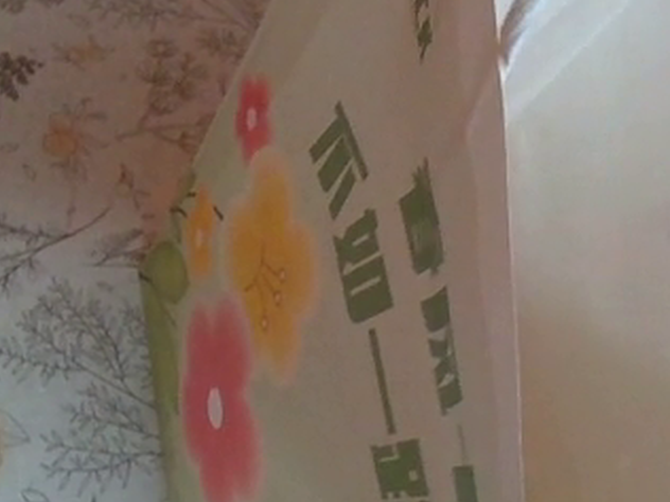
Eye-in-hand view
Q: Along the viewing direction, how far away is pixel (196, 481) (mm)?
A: Around 256 mm.
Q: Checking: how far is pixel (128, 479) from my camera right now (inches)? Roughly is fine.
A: Around 12 in.
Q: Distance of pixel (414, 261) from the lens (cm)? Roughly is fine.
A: Around 12 cm.
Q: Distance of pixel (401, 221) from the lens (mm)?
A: Around 125 mm.
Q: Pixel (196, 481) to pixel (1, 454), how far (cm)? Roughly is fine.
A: Around 9 cm.
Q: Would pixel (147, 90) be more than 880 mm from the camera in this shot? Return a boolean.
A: False
